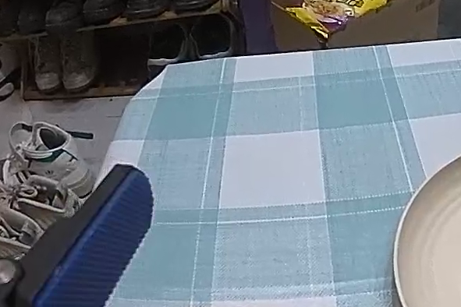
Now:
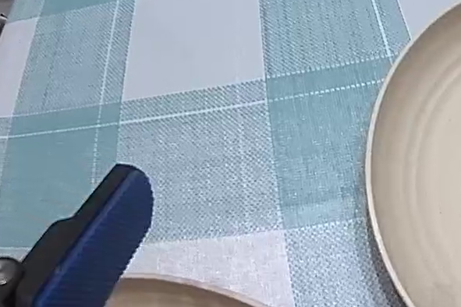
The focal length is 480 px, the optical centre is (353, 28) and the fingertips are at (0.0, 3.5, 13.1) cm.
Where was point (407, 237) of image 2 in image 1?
[421, 303]
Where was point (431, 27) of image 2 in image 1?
[441, 171]
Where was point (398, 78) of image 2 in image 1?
[416, 203]
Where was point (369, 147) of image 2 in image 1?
[395, 246]
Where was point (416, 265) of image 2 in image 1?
out of view
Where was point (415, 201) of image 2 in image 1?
[426, 282]
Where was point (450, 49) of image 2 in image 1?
[453, 187]
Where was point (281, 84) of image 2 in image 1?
[337, 206]
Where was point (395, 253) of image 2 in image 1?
out of view
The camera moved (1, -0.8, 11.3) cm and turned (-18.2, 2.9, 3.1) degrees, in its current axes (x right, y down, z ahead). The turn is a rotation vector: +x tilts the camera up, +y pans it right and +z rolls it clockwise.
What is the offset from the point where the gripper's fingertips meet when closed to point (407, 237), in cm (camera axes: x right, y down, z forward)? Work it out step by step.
Same point in image 1: (421, 303)
Lens distortion: too large to triangulate
Estimated depth ≈ 16.2 cm
Right of the camera ≈ 2.0 cm
Down from the camera ≈ 7.6 cm
Offset = (right, down, depth) - fingertips = (2.0, 7.6, 16.2) - (0.0, 3.5, 13.1) = (2.0, 4.1, 3.1) cm
Would closing now pinch that exact spot? no
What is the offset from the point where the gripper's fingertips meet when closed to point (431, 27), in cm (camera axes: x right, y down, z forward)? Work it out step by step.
Same point in image 1: (441, 171)
Lens distortion: too large to triangulate
Estimated depth ≈ 20.8 cm
Right of the camera = (x - centre x) × depth / focal length = (431 - 353) × 20.8 / 480 = 3.4 cm
Down from the camera = (y - centre y) × depth / focal length = (27 - 28) × 20.8 / 480 = 0.0 cm
Offset = (right, down, depth) - fingertips = (3.4, 0.0, 20.8) - (0.0, 3.5, 13.1) = (3.4, -3.5, 7.7) cm
Would closing now pinch that exact spot? no
